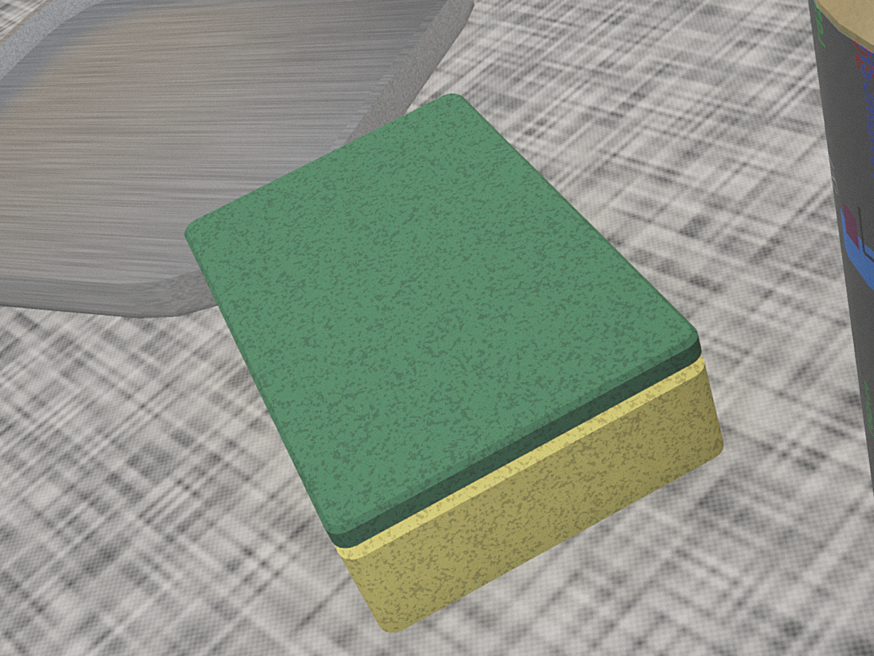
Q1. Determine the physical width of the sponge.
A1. 7.2cm

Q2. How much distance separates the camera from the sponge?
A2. 24.1cm

